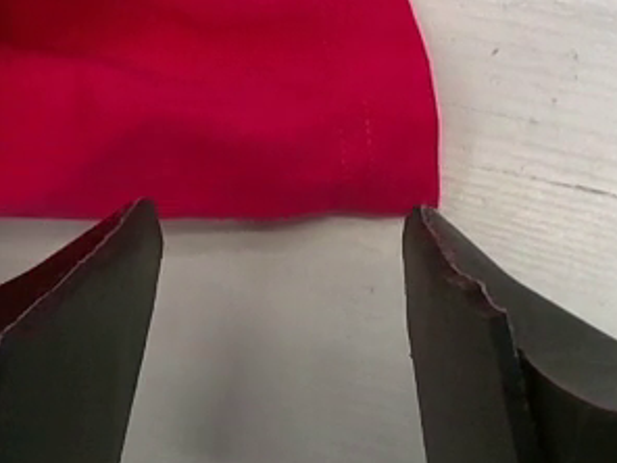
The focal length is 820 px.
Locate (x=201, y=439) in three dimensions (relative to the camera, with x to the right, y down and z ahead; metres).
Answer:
(-0.026, 0.049, 0.203)

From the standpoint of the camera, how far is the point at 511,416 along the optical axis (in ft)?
0.255

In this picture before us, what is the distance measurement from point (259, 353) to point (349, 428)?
0.028 meters

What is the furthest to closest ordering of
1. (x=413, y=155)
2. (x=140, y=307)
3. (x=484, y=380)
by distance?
1. (x=413, y=155)
2. (x=140, y=307)
3. (x=484, y=380)

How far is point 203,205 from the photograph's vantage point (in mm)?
200

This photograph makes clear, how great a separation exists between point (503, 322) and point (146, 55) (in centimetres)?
13.9

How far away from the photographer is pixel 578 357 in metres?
0.083

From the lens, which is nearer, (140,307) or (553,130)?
(140,307)

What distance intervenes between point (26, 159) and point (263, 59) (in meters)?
0.063

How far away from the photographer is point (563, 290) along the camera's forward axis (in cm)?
19.1

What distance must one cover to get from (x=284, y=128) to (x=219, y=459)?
0.080 m

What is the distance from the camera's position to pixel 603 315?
0.619 ft

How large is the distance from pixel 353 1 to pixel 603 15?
6.2 cm

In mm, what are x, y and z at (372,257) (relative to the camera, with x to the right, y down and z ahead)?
(15, 6, 200)

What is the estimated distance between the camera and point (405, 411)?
0.195 metres

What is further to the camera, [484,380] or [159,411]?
[159,411]

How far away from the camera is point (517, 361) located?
3.24 inches

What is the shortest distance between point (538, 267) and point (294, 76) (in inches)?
2.92

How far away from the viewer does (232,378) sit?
0.203 meters

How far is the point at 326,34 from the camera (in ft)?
0.658

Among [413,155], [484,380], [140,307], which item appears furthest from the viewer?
[413,155]

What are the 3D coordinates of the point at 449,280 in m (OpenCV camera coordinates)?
(0.019, 0.006, 0.111)

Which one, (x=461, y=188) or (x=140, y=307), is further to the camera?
(x=461, y=188)
